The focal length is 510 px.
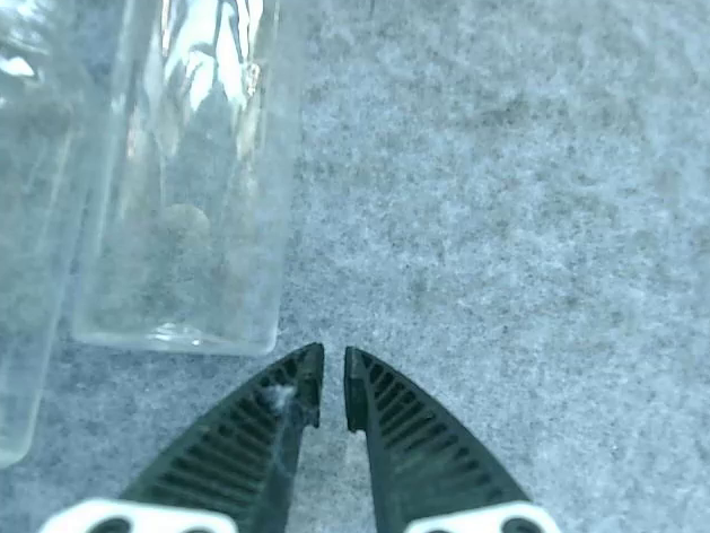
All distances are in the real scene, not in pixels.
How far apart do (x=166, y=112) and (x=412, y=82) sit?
0.222 ft

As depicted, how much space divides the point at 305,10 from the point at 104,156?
0.223ft

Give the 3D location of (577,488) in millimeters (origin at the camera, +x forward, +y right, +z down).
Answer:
(133, 59, 59)

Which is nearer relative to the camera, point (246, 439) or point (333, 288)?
point (246, 439)

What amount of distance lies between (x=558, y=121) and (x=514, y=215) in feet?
0.10

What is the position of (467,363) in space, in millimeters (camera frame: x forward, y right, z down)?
(136, 30, 26)

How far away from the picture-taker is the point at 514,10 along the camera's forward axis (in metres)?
0.15

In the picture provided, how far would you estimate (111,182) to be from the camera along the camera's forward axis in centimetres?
13.5

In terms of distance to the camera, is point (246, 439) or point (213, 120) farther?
point (213, 120)

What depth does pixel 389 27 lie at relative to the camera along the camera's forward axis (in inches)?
5.70

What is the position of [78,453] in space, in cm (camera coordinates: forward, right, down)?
(12.7, -6.8, 4.6)

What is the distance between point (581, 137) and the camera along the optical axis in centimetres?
14.4

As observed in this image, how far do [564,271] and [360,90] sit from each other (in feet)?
0.25

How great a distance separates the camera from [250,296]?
13.4cm

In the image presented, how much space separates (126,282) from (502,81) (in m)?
0.12

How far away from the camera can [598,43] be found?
14.8cm

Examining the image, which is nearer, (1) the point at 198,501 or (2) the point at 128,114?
(1) the point at 198,501

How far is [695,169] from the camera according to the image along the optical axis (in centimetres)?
14.5

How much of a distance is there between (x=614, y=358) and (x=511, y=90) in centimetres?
8.0

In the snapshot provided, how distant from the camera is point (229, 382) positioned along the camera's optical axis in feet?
0.43

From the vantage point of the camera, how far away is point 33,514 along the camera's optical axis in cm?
12.5
